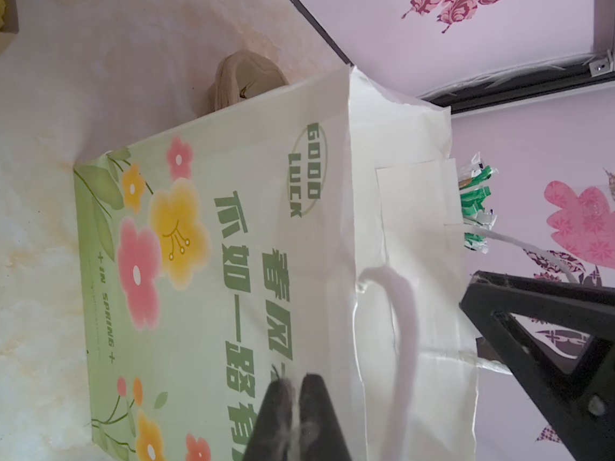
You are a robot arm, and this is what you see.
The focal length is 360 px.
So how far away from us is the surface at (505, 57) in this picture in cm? 71.7 cm
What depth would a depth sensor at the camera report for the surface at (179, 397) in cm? 20.1 cm
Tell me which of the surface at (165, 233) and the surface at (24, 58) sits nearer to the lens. the surface at (165, 233)
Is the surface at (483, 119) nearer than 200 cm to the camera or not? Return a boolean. true
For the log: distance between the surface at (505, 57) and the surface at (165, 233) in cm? 78.0 cm
